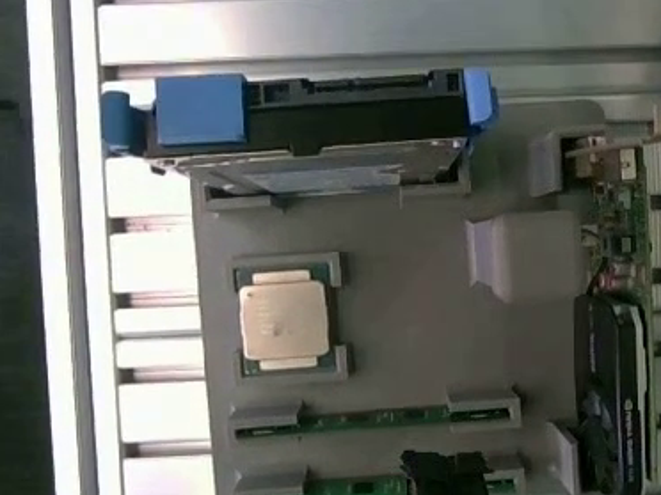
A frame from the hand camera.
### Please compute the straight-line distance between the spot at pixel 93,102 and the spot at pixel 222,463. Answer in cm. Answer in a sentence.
Measured point to point, the spot at pixel 93,102 and the spot at pixel 222,463 are 20.2 centimetres apart.

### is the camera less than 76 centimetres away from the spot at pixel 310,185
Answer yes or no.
yes

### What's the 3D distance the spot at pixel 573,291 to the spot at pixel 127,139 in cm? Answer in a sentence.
The spot at pixel 573,291 and the spot at pixel 127,139 are 14.7 centimetres apart.

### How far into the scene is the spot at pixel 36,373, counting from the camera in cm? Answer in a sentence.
Judging by eye, the spot at pixel 36,373 is 125.9 centimetres from the camera.

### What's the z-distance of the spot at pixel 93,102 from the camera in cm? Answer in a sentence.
The estimated depth of the spot at pixel 93,102 from the camera is 38.4 centimetres.

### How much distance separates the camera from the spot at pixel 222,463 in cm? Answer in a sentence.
The estimated depth of the spot at pixel 222,463 from the camera is 37.3 centimetres.

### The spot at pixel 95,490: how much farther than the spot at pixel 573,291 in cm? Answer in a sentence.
From the camera, the spot at pixel 95,490 is more distant than the spot at pixel 573,291 by 16.9 centimetres.

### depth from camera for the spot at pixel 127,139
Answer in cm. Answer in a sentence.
Seen from the camera, the spot at pixel 127,139 lies at a depth of 21.7 centimetres.

